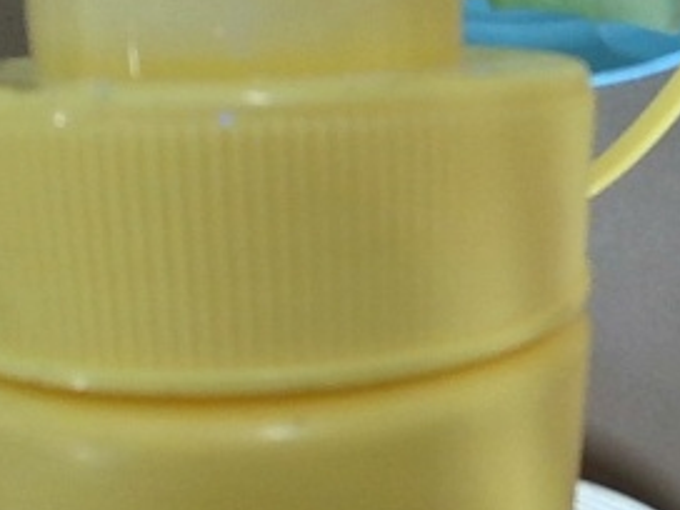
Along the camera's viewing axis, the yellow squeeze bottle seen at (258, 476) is 0.07 meters out.
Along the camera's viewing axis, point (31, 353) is 0.07 meters out.
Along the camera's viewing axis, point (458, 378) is 0.07 meters out.
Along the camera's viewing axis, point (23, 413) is 0.07 meters out.
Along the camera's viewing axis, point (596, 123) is 0.25 meters out.
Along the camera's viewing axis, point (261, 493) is 0.07 meters out.
